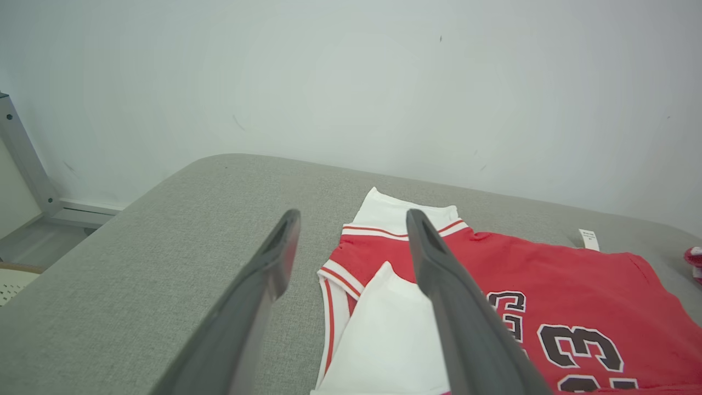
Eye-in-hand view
the surface at (99, 157) / the surface at (486, 147) distance: 94.6 centimetres.
the surface at (208, 74) distance from the surface at (293, 27): 20.5 centimetres.
the surface at (367, 366) depth value: 19.6 centimetres.
camera proximity the surface at (208, 74) vs the surface at (99, 157): The surface at (208, 74).
foreground pick, the surface at (293, 27) vs the surface at (486, 147): The surface at (293, 27).
the surface at (226, 137) camera range: 61.5 centimetres.
estimated 3D distance, the surface at (367, 366) to the surface at (226, 137): 57.0 centimetres.
the surface at (195, 212) depth value: 34.0 centimetres.
